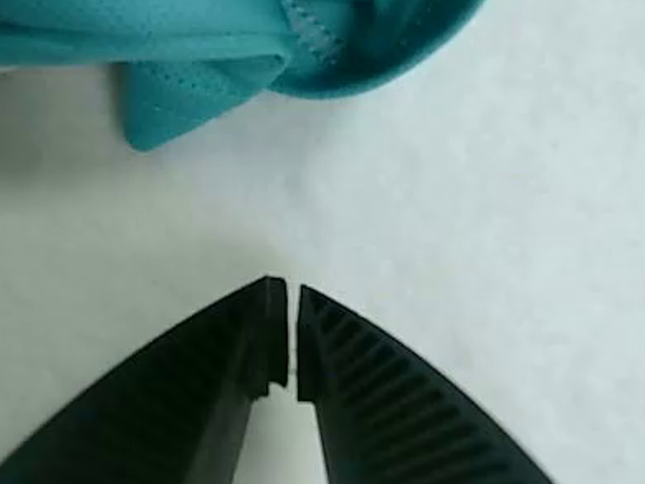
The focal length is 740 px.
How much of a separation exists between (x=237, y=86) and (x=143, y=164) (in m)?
0.027

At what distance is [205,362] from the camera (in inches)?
4.33

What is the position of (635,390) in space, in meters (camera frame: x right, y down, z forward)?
(0.058, 0.027, 0.139)

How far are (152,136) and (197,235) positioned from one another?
2.0 centimetres

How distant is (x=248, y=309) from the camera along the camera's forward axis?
124 millimetres

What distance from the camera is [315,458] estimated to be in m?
0.139

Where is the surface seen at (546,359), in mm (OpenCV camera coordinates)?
(42, 22, 140)

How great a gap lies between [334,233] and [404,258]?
0.046 ft

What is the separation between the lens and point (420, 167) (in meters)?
0.142

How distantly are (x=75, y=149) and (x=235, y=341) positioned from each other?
55 millimetres

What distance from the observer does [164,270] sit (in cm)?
14.2

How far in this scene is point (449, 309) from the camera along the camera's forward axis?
141 millimetres

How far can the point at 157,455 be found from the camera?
9.0cm

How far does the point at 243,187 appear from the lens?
14.1cm

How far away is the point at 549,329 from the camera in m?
0.140

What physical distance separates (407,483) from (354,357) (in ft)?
0.093

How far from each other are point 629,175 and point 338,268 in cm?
5.8

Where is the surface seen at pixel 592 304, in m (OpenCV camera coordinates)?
(0.050, 0.012, 0.140)
